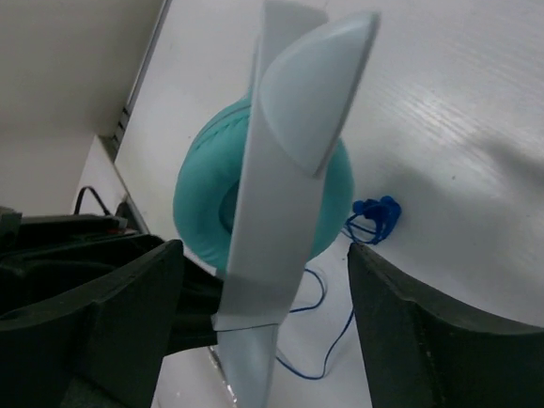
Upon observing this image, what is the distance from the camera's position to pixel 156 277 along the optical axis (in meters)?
0.114

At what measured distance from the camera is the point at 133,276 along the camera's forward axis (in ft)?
0.334

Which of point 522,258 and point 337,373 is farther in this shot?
point 337,373

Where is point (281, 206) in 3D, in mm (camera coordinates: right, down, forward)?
(3, 1, 125)

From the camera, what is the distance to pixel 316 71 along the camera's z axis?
101mm

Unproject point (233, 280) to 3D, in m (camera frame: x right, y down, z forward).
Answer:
(-0.014, 0.028, 0.137)

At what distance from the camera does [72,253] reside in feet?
0.516

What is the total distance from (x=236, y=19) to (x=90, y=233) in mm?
344

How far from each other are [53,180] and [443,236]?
739 millimetres

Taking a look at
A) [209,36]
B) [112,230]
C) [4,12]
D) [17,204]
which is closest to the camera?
[112,230]

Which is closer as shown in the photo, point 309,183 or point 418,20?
point 309,183

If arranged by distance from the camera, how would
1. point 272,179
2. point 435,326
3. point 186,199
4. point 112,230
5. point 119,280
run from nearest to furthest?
point 435,326 → point 119,280 → point 272,179 → point 186,199 → point 112,230

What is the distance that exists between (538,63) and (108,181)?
64.0 cm

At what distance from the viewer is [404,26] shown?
0.935 feet

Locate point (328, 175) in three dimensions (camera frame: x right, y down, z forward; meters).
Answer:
(0.022, -0.011, 0.142)

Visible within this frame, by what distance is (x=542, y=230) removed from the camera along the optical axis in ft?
0.705

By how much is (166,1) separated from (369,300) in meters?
0.629

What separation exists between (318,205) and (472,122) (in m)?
0.180

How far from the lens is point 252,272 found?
13.4 centimetres

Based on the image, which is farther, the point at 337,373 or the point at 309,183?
the point at 337,373

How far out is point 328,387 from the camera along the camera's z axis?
1.041 ft

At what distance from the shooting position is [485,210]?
0.780 ft

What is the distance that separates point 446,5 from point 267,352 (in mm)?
266
